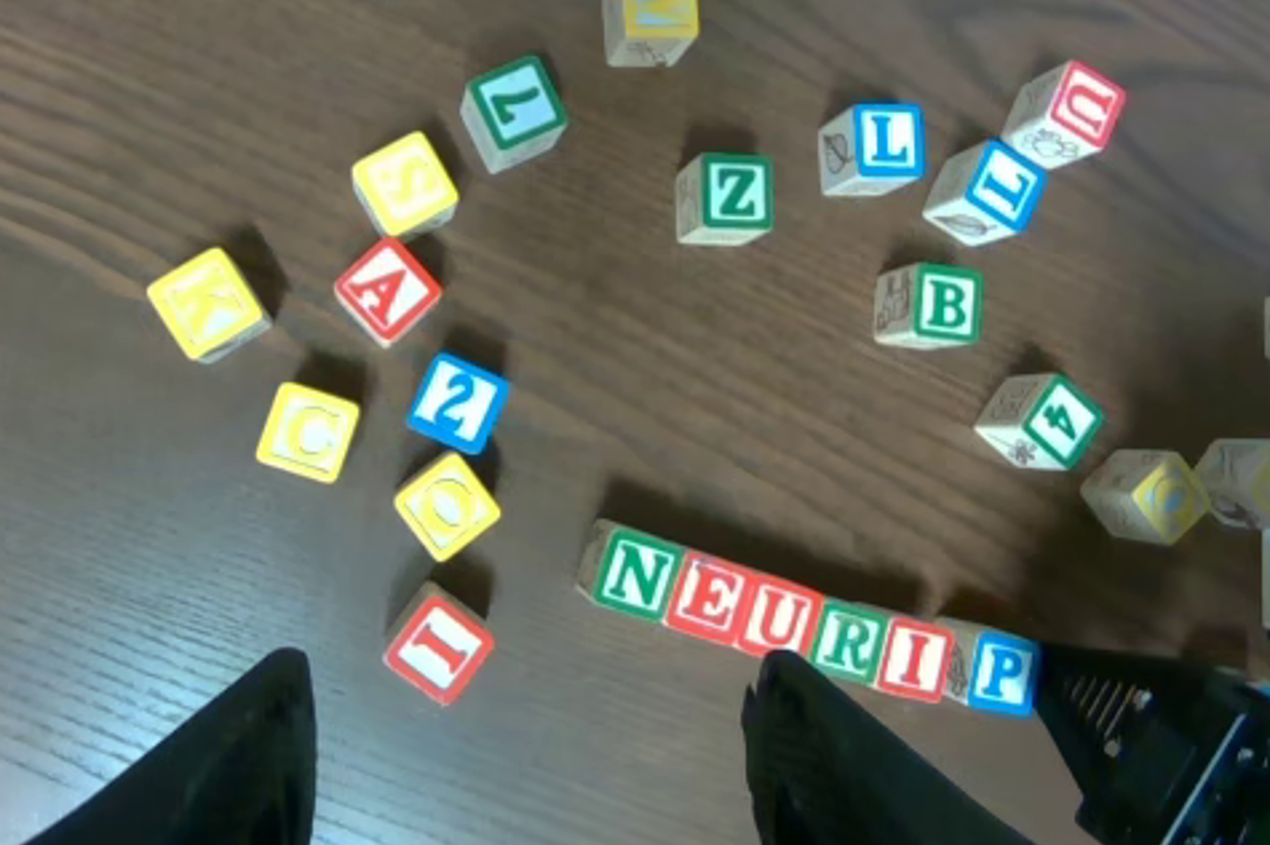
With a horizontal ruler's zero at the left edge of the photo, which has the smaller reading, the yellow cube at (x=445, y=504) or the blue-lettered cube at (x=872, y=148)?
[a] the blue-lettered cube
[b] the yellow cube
[b] the yellow cube
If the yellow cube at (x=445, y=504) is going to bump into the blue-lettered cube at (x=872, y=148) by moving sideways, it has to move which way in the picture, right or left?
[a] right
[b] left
[a] right
